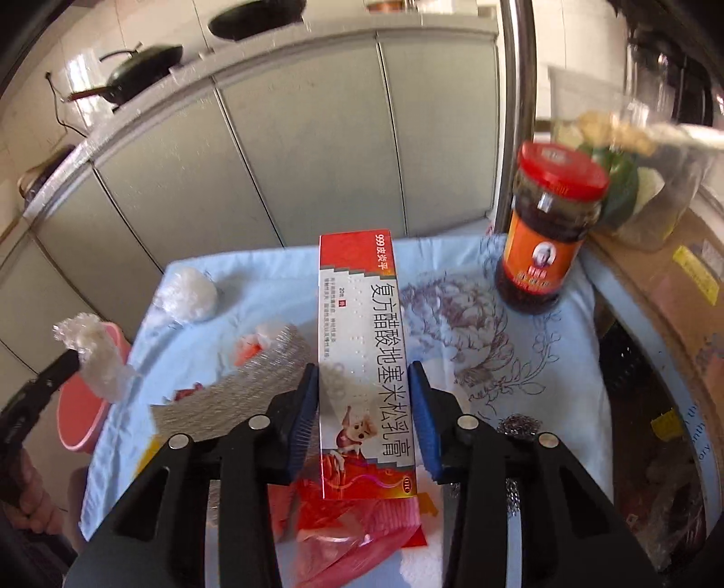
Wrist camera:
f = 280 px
[request] For this image, determine the depth of the surface at [348, 456]. Report lengths in centimetres. Round it.
[reply] 10
[request] Would you say the sauce jar at [548, 235] lies more than 7 centimeters from where the camera is? Reply YES or NO.
[reply] YES.
[request] Compute the depth difference, the surface at [157, 383] minus the medicine box at [362, 344]. Report lengths in centimetres. Round it.
[reply] 12
[request] farther from camera: the surface at [429, 324] or the surface at [230, 84]?
[reply] surface at [230, 84]
[request] Is the surface at [250, 82] nearer to the camera than the surface at [587, 330], or the other way round?
[reply] surface at [587, 330]
[request] Could you estimate how far the surface at [302, 187] is from the camera? Report lengths in centimetres. Round it.
[reply] 70
